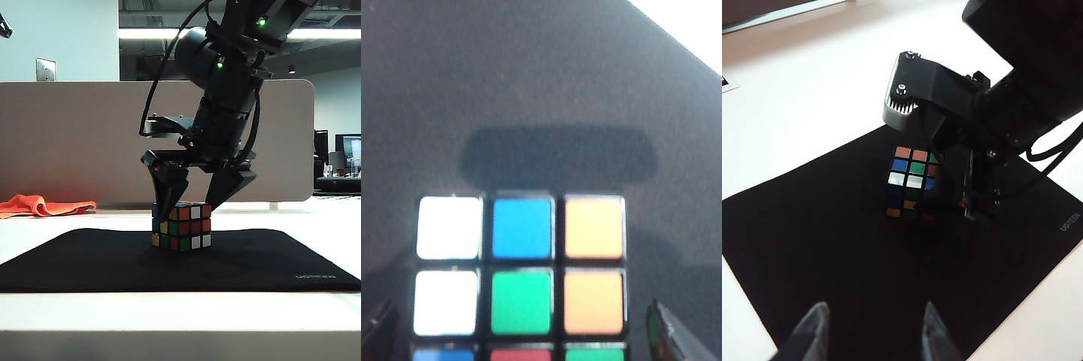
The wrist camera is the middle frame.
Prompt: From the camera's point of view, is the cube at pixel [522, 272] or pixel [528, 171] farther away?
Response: pixel [528, 171]

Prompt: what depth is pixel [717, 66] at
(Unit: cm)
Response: about 15.5 centimetres

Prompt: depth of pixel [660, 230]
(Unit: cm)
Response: about 14.6 centimetres

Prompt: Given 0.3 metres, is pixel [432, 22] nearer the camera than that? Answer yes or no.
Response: yes

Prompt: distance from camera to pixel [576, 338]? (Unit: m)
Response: about 0.086 metres

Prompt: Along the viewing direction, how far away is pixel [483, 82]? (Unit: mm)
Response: about 154 millimetres

